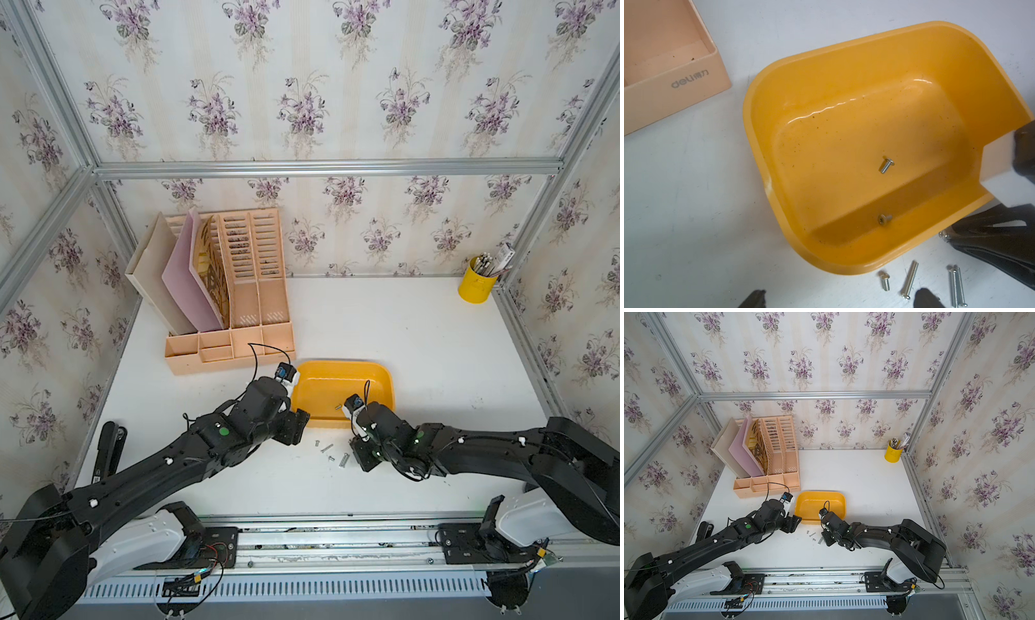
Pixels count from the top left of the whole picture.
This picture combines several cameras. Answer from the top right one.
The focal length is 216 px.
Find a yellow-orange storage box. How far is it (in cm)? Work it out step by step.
Position in the image: (752, 120)
Edges: (831, 45), (941, 230)
Size in pixels = √((941 - 831)² + (230 - 45)²) = 215 px
Physical size ≈ 16.5 cm
Depth = focal length × physical size / size in pixels = 216 × 16.5 / 215 = 16.6 cm
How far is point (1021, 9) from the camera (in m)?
0.366
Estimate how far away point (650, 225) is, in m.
0.181
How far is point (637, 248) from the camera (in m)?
0.175
